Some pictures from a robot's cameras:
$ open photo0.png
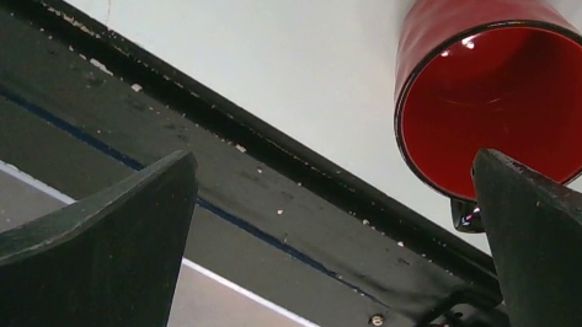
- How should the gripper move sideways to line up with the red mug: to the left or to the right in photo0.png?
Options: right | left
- right
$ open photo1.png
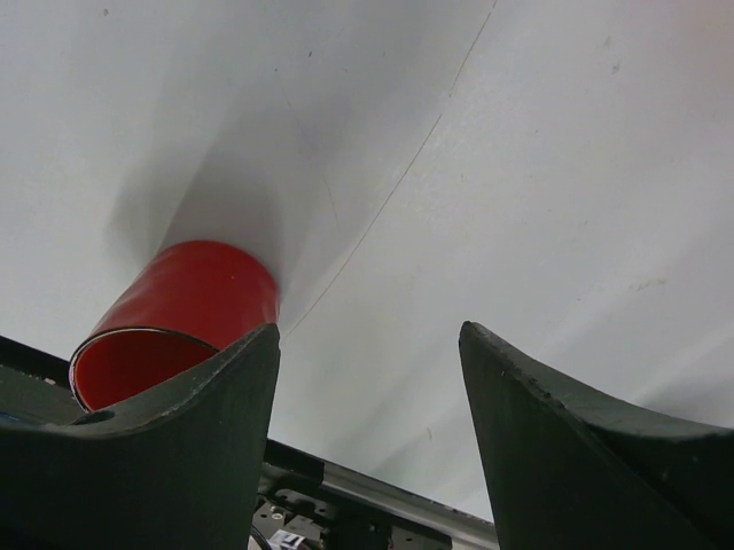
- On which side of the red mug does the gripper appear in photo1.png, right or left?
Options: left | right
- right
